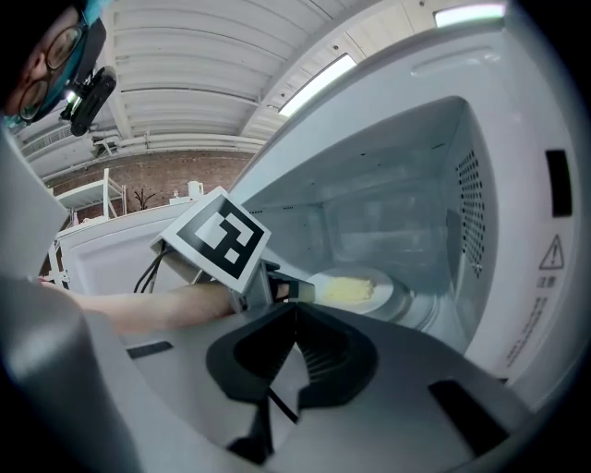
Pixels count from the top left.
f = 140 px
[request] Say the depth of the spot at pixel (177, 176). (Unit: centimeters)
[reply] Around 161.8 centimeters
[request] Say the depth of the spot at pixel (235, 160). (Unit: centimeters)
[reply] Around 218.9 centimeters
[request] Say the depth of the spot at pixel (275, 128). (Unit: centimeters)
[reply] Around 216.0 centimeters
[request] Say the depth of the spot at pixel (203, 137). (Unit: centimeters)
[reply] Around 152.0 centimeters
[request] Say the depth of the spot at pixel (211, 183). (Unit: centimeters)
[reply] Around 195.4 centimeters
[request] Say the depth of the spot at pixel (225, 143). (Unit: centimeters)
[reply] Around 183.8 centimeters
